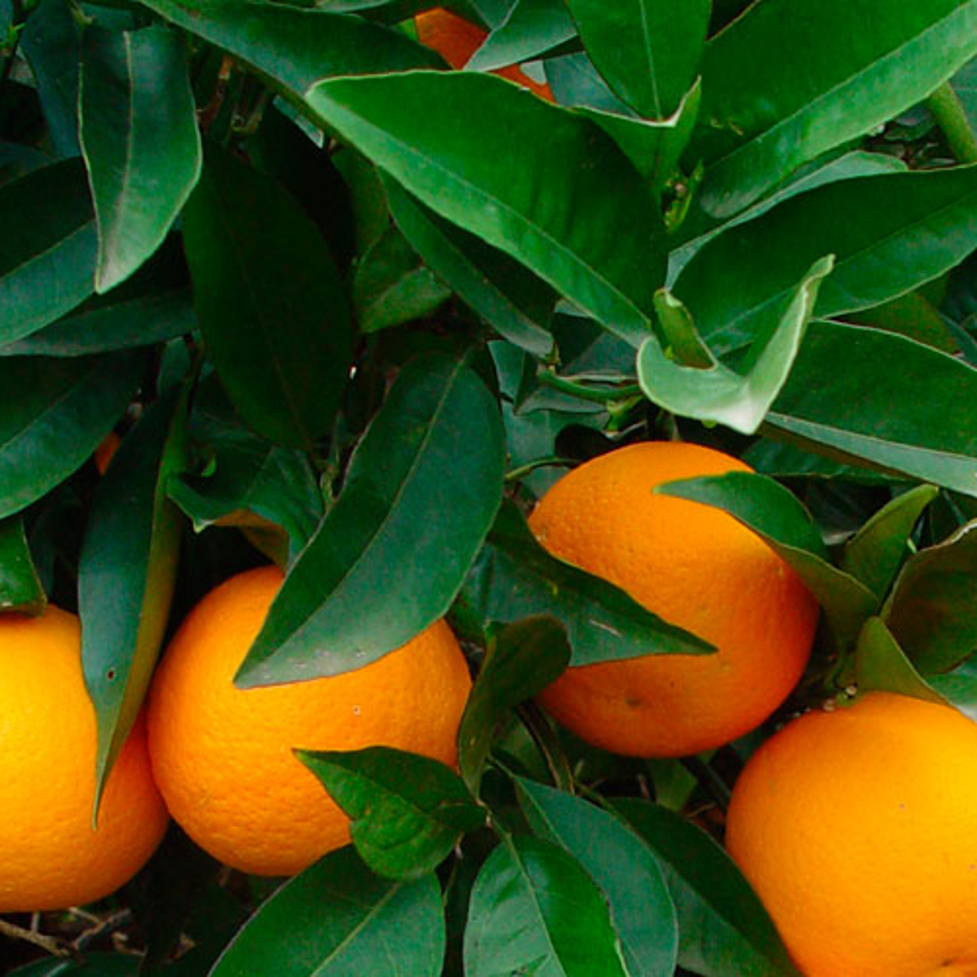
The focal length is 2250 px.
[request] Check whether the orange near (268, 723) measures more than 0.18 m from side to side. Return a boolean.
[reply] False
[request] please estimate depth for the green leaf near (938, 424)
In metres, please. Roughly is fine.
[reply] 0.53 m.
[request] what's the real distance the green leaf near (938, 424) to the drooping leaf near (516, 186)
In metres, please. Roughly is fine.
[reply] 0.11 m.
